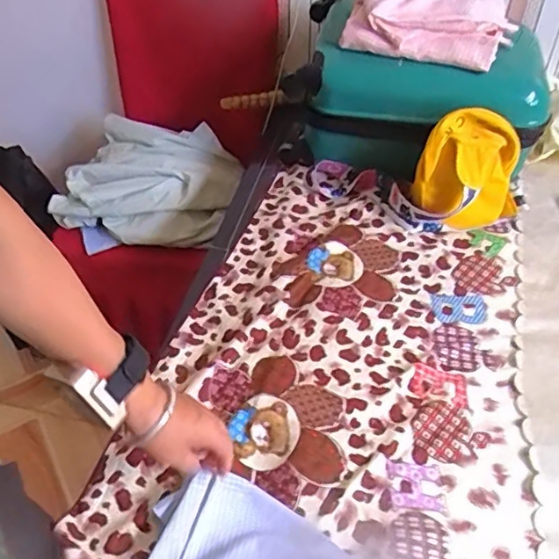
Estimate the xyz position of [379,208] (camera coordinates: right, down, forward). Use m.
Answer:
(0.168, -0.119, 0.947)

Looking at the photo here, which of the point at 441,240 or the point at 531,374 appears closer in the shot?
the point at 531,374

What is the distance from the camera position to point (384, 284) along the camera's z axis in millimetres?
833

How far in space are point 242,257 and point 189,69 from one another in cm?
61.5

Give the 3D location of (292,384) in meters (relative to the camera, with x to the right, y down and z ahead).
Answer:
(0.016, 0.131, 0.702)

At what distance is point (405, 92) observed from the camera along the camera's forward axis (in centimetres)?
89.8

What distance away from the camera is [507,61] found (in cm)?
90.6

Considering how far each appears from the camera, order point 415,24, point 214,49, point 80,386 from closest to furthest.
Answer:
point 80,386 < point 415,24 < point 214,49

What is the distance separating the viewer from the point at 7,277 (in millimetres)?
409

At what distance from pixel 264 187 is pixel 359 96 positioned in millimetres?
231

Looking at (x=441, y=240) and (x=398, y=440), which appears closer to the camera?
(x=398, y=440)

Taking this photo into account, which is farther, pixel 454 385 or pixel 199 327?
pixel 199 327

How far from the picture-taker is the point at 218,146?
129.7 centimetres

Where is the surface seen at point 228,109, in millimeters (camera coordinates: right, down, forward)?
(-115, -381, 1258)

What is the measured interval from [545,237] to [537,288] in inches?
4.12

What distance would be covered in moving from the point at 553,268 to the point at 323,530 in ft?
1.772

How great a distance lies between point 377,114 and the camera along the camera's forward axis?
92.8 centimetres

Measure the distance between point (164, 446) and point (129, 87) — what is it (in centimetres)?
105.6

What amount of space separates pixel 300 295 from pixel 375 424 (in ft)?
0.754

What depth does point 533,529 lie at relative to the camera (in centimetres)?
57.4

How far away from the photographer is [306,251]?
2.869ft

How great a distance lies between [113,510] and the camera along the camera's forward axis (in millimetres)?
607

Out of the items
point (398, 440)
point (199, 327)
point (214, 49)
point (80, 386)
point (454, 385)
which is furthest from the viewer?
point (214, 49)
